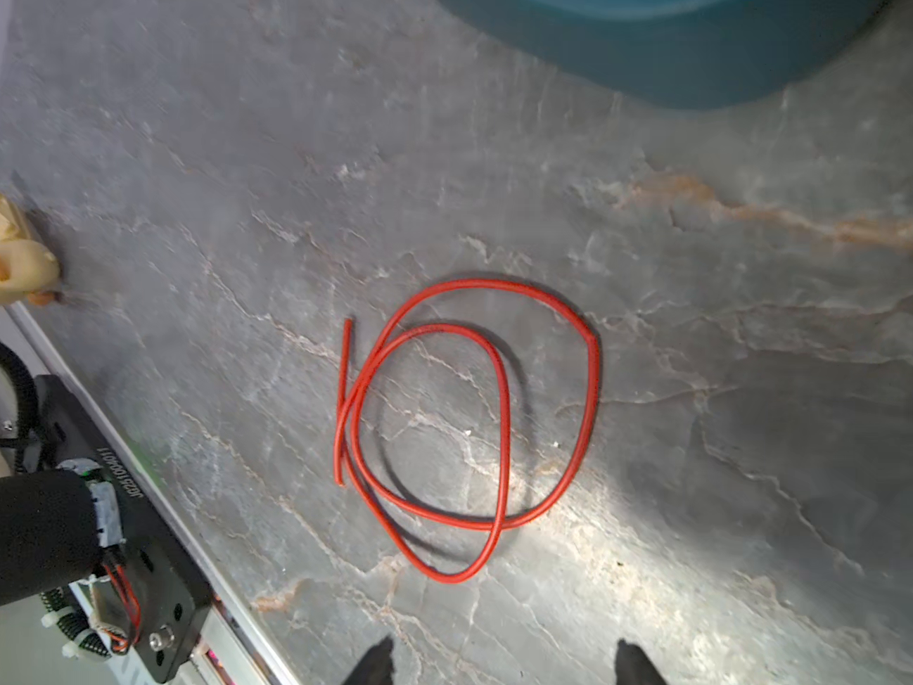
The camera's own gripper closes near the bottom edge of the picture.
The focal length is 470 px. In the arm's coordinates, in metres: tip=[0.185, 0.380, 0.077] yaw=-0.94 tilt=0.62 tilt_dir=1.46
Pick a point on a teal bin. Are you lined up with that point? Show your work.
Teal bin: at (615, 32)
Spot straight below the gripper: (593, 554)
Gap right in the picture ≈ 0.021 m
Gap up in the picture ≈ 0.112 m
Picture right, in the arm's axes = (cos(yaw), sin(yaw)) = (cos(-0.94), sin(-0.94)) = (0.590, -0.808)
Picture up, in the arm's axes = (-sin(yaw), cos(yaw)) = (0.808, 0.590)
Move = gap right · picture right + gap up · picture up = 0.021 · (0.590, -0.808) + 0.112 · (0.808, 0.590) = (0.103, 0.049) m
Target = tip + move = (0.185, 0.380) + (0.103, 0.049) = (0.288, 0.429) m
Length of the move = √(0.103² + 0.049²) = 0.114 m
Lined up (within 0.02 m)? 0.114 ≥ 0.02, so no
